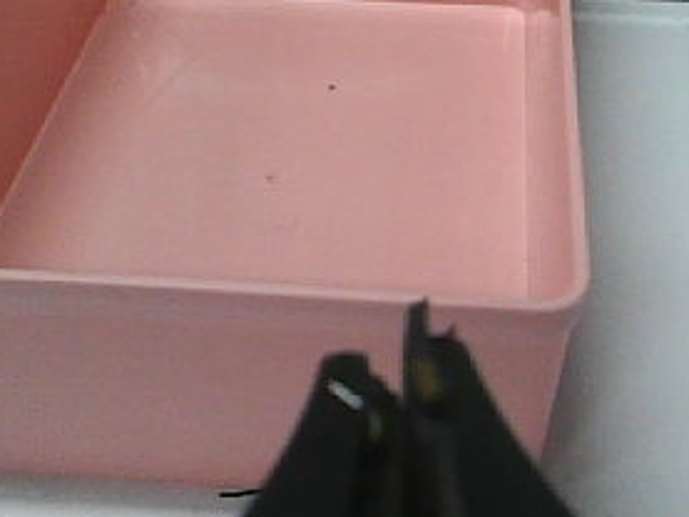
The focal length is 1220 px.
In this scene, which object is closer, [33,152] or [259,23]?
[33,152]

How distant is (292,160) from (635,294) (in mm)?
159

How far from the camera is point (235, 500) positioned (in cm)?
42.2

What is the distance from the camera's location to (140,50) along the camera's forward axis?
0.60 meters

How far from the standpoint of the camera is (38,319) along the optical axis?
14.33 inches

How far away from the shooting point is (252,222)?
20.16 inches

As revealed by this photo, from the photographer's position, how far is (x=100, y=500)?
1.390 feet

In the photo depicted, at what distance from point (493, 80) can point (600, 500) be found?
0.23 meters

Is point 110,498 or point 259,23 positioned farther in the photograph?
point 259,23

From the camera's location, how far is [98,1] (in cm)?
61.9

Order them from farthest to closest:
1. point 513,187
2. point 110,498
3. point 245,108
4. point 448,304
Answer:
point 245,108 > point 513,187 > point 110,498 > point 448,304

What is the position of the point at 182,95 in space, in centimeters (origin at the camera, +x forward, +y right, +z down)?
(57.5, -7.6, -7.7)

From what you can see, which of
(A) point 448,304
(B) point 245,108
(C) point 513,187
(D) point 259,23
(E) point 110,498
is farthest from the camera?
(D) point 259,23

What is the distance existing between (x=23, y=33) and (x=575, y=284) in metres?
0.30

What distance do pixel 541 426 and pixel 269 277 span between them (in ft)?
0.48

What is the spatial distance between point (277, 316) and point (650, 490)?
0.15m

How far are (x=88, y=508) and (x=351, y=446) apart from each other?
13.53 inches

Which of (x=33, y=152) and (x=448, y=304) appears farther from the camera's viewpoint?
(x=33, y=152)

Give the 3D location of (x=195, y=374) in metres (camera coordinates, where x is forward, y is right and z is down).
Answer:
(0.376, -0.045, 0.034)

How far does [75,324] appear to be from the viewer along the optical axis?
1.195ft

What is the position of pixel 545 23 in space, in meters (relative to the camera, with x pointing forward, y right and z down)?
(0.495, 0.083, -0.096)

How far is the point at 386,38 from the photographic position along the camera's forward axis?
605 millimetres

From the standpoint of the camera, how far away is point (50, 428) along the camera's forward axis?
0.41 meters
